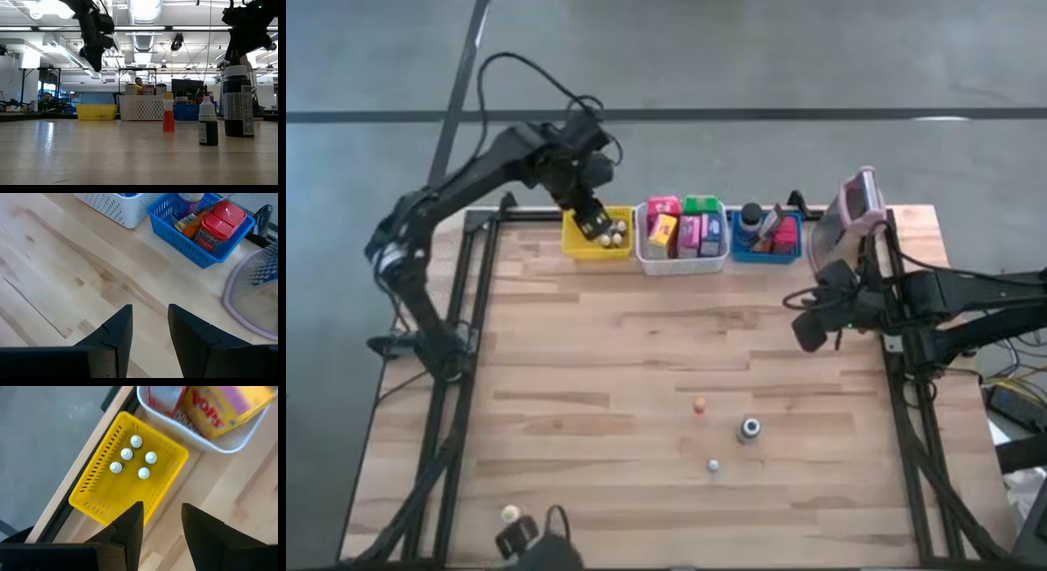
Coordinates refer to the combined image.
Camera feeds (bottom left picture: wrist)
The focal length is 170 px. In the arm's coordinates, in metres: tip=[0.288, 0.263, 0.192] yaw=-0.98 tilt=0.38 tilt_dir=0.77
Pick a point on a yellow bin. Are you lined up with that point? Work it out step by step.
Yellow bin: at (97, 489)
Going straight down, the gripper lands at: (161, 496)
Gap right in the image ~ -0.110 m
Gap up in the image ~ 0.008 m
Image right, in the arm's axes = (cos(yaw), sin(yaw)) = (cos(-0.98), sin(-0.98)) = (0.557, -0.830)
Image up, in the arm's axes = (-sin(yaw), cos(yaw)) = (0.830, 0.557)
Move = gap right * image right + gap up * image up = -0.110 * (0.557, -0.830) + 0.008 * (0.830, 0.557) = (-0.055, 0.096) m
Target = tip + move = (0.288, 0.263) + (-0.055, 0.096) = (0.233, 0.359) m
Length of the move = sqrt((-0.055)**2 + 0.096**2) = 0.111 m
Lined up (within 0.02 m)? 0.111 >= 0.02, so no
